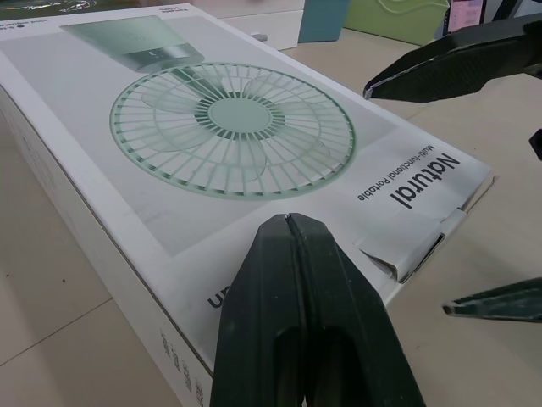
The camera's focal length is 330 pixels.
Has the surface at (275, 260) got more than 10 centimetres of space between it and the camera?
no
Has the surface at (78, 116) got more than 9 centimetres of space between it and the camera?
yes
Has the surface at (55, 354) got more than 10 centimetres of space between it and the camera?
yes
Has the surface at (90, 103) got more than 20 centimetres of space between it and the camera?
no
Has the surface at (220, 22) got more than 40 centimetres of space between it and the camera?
no
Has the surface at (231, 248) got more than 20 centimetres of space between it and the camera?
no
